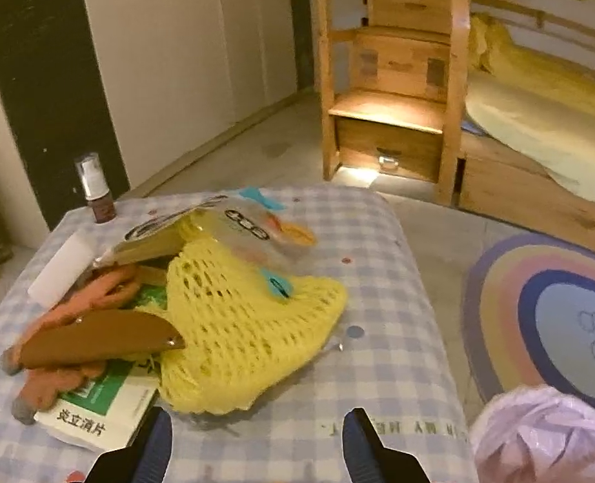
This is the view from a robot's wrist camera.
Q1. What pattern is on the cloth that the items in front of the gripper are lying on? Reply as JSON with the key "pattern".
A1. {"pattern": "checked"}

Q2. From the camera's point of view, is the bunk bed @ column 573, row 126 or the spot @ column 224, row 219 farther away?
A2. The bunk bed, I'd say.

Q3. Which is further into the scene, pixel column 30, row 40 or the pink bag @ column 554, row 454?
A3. My answer is pixel column 30, row 40.

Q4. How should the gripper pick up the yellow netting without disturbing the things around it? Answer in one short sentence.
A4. Pinch a free part of it on the right side and lift slowly, so it doesn't drag the items on its left.

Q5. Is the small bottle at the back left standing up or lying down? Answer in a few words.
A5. Standing upright

